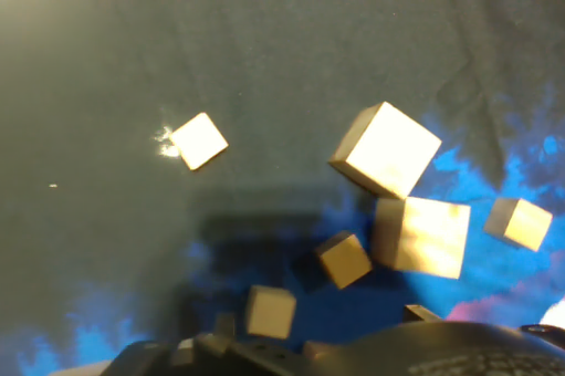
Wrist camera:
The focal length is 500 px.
the small block at (197, 138) breadth = 3.1 cm.
